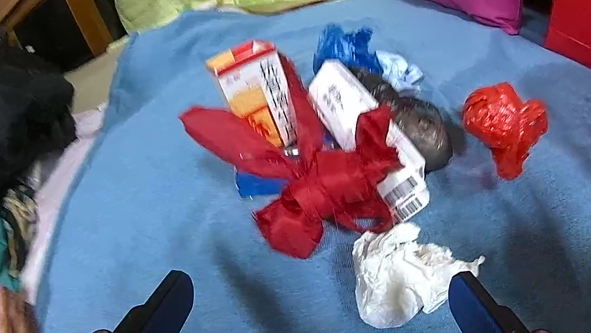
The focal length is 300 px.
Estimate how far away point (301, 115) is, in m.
0.208
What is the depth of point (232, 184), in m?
0.267
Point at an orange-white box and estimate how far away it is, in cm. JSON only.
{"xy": [249, 72], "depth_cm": 19.6}
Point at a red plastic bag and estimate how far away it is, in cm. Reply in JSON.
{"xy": [509, 125], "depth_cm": 17.3}
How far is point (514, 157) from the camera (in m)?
0.177
